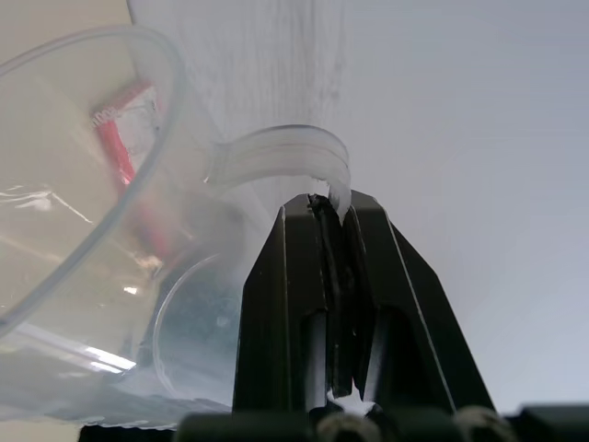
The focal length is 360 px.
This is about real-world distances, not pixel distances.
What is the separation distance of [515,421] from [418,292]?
0.083 feet

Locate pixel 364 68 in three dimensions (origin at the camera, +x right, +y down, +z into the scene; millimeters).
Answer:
(112, -230, 553)

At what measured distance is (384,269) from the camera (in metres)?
0.06

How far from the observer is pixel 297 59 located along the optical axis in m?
0.59

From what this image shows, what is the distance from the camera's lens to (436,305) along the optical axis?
0.203 feet

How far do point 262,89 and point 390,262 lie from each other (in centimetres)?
59.8

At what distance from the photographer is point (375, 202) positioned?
0.08m

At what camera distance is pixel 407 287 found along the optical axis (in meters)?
0.06

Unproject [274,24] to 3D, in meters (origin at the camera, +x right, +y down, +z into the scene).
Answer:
(-0.028, -0.307, 0.568)

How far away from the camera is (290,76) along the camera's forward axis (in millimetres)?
606

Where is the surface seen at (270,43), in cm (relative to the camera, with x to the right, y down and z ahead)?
(-3.7, -28.3, 58.3)

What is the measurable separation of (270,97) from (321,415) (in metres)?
0.61

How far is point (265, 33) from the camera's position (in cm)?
57.3

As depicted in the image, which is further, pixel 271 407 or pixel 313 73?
pixel 313 73

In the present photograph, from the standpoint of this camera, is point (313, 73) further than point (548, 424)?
Yes

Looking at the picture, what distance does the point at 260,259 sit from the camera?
0.225ft

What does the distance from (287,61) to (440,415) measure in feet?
2.01

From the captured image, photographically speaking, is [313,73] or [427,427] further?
[313,73]

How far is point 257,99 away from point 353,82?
0.552 ft

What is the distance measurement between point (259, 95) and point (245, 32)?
10.1 cm

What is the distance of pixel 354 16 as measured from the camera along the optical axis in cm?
52.7
